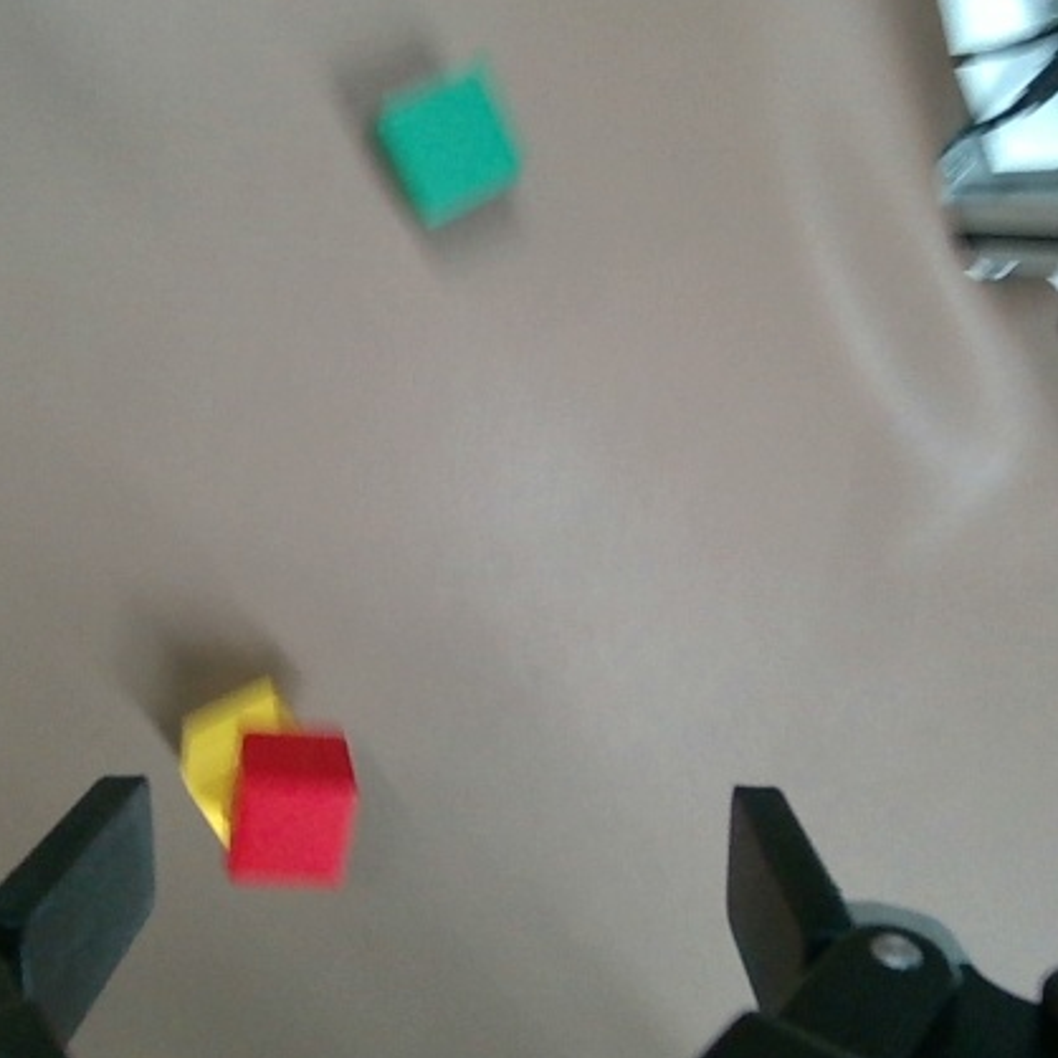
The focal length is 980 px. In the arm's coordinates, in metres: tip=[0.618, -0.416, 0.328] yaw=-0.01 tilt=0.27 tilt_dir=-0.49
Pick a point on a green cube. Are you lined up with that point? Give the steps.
Green cube: at (449, 143)
Going straight down, the gripper lands at: (319, 464)
Gap right in the image ≈ 0.060 m
Gap up in the image ≈ 0.147 m
Image right, in the arm's axes = (cos(yaw), sin(yaw)) = (cos(-0.01), sin(-0.01)) = (1.000, -0.010)
Image up, in the arm's axes = (-sin(yaw), cos(yaw)) = (0.010, 1.000)
Move = gap right × image right + gap up × image up = 0.060 × (1.000, -0.010) + 0.147 × (0.010, 1.000) = (0.061, 0.146) m
Goal = tip + move = (0.618, -0.416) + (0.061, 0.146) = (0.679, -0.270) m
Distance to move = √(0.061² + 0.146²) = 0.158 m
Lined up (within 0.02 m)? 0.158 ≥ 0.02, so no
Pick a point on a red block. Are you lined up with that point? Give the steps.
Red block: at (294, 808)
Going straight down, the gripper lands at: (319, 464)
Gap right in the image ≈ -0.024 m
Gap up in the image ≈ -0.133 m
Image right, in the arm's axes = (cos(yaw), sin(yaw)) = (cos(-0.01), sin(-0.01)) = (1.000, -0.010)
Image up, in the arm's axes = (-sin(yaw), cos(yaw)) = (0.010, 1.000)
Move = gap right × image right + gap up × image up = -0.024 × (1.000, -0.010) + (-0.133) × (0.010, 1.000) = (-0.025, -0.133) m
Goal = tip + move = (0.618, -0.416) + (-0.025, -0.133) = (0.593, -0.549) m
Distance to move = √((-0.025)² + (-0.133)²) = 0.135 m
Lined up (within 0.02 m)? 0.135 ≥ 0.02, so no
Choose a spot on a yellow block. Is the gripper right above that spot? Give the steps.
Yellow block: at (221, 742)
Going straight down, the gripper lands at: (319, 464)
Gap right in the image ≈ -0.056 m
Gap up in the image ≈ -0.127 m
Image right, in the arm's axes = (cos(yaw), sin(yaw)) = (cos(-0.01), sin(-0.01)) = (1.000, -0.010)
Image up, in the arm's axes = (-sin(yaw), cos(yaw)) = (0.010, 1.000)
Move = gap right × image right + gap up × image up = -0.056 × (1.000, -0.010) + (-0.127) × (0.010, 1.000) = (-0.057, -0.126) m
Goal = tip + move = (0.618, -0.416) + (-0.057, -0.126) = (0.561, -0.542) m
Distance to move = √((-0.057)² + (-0.126)²) = 0.138 m
Lined up (within 0.02 m)? 0.138 ≥ 0.02, so no
